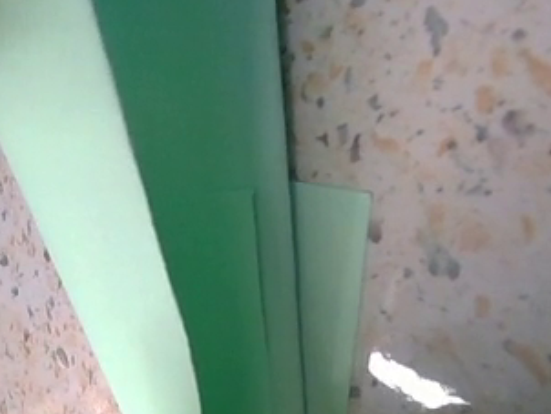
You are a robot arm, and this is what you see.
1. Range to the folded paper seen at (159, 55)? I need it in centimetres. Leave out the unit.
8.6
2. Which of the spot at pixel (380, 305) and the spot at pixel (6, 248) is at the greater distance from the camera?
spot at pixel (6, 248)
3. Find the distance between the folded paper seen at (159, 55) and the spot at pixel (363, 139). I need it in centimetres. Leave out the unit.
2.7
4. 10 cm: is the spot at pixel (363, 139) farther than that from the camera?
No
5. Could you estimate how far the spot at pixel (491, 256) is from the camera? I need it in centimetres. Leave out the unit.
6.9
6. how far away is the spot at pixel (64, 245) from the camera in this shot
I need it in centimetres. Leave out the unit.
11.3
